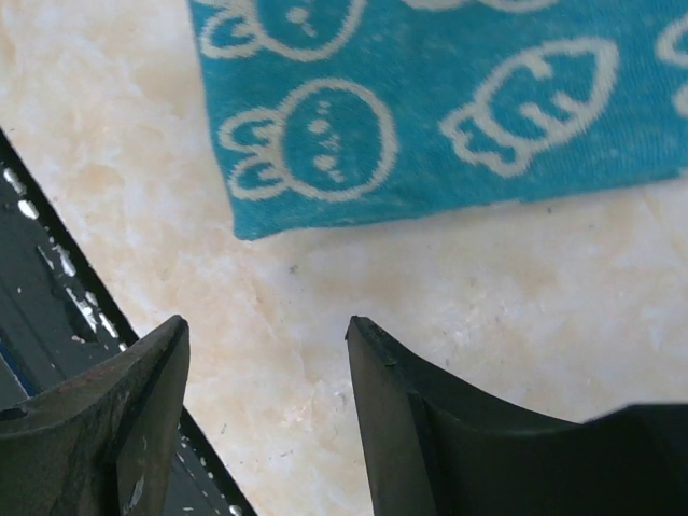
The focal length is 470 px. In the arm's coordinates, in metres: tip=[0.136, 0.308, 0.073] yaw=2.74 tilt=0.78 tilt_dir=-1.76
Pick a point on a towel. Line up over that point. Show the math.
Towel: at (402, 107)
Going straight down, the gripper lands at: (300, 291)
Error right in the image ≈ 0.040 m
Error up in the image ≈ 0.074 m
Image right, in the arm's axes = (cos(yaw), sin(yaw)) = (cos(2.74), sin(2.74)) = (-0.920, 0.391)
Image up, in the arm's axes = (-sin(yaw), cos(yaw)) = (-0.391, -0.920)
Move = error right × image right + error up × image up = 0.040 × (-0.920, 0.391) + 0.074 × (-0.391, -0.920) = (-0.066, -0.052) m
New position = tip + move = (0.136, 0.308) + (-0.066, -0.052) = (0.070, 0.256) m
Length of the move = √((-0.066)² + (-0.052)²) = 0.084 m
Lined up before moving (within 0.02 m)? 0.084 ≥ 0.02, so no
